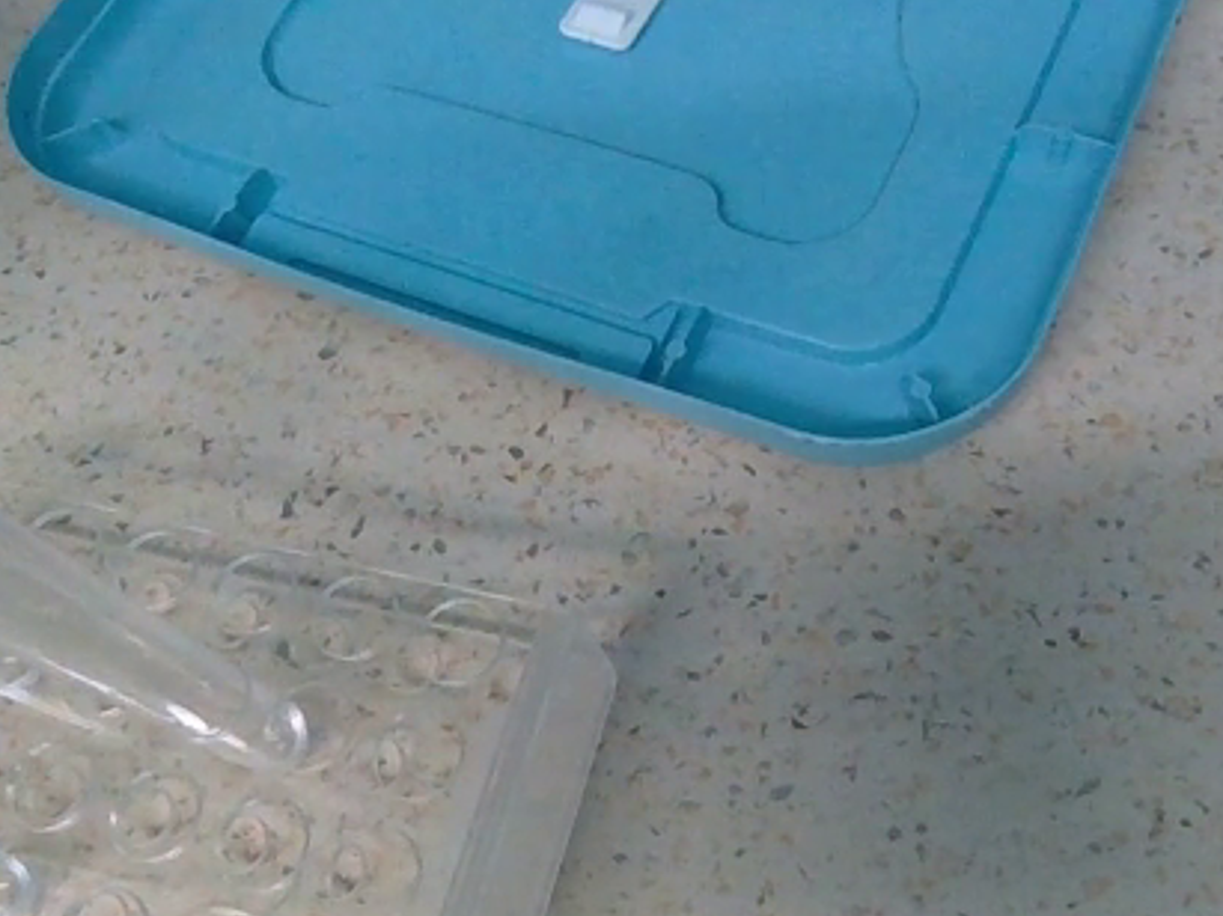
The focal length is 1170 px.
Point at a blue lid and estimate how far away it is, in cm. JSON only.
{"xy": [730, 123], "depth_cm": 25.8}
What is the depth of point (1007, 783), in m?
0.203
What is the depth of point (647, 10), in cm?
27.2
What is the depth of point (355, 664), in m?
0.221
